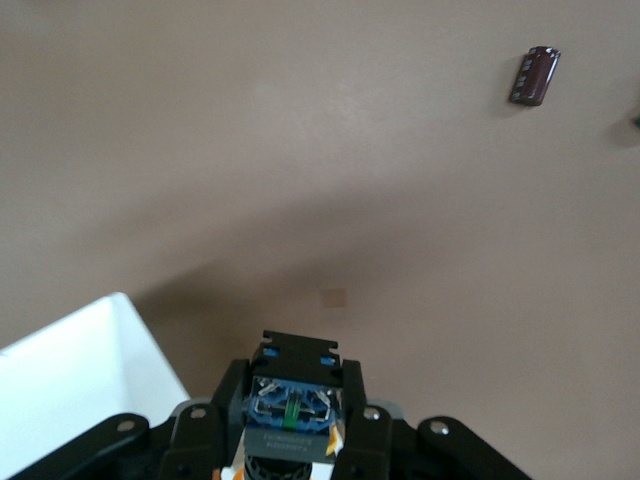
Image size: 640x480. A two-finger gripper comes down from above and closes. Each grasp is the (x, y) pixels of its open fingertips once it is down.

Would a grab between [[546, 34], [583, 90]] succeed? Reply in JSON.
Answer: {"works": false, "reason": "slips"}

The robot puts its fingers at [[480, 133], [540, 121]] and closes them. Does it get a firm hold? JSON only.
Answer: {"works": false, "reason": "misses"}

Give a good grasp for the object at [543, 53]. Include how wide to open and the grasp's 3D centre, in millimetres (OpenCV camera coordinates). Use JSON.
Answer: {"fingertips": [[508, 72], [553, 85]], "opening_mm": 50, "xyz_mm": [219, -171, 404]}

